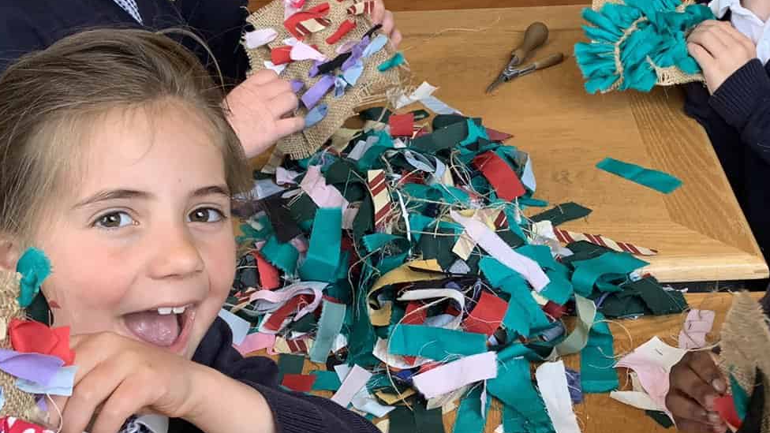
Distance of the fabric scrap pile at <435, 282> from the lens?
[A] 5.6m
[B] 1.5m
[C] 2.9m
B
Width of the fabric scrap pile at <435, 282> please. (in meters) Round it.
0.4m
Any idea how far the teal rag pompom at <638, 39> is from the navy school sweater at <46, 8>?
[A] 0.6m
[B] 0.4m
[C] 0.2m
[D] 0.3m
A
